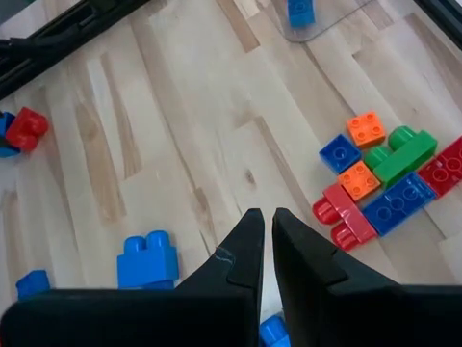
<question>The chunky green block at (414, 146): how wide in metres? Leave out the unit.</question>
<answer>0.041</answer>
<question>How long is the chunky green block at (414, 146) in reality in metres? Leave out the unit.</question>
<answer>0.065</answer>
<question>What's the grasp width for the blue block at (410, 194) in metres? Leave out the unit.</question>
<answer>0.030</answer>
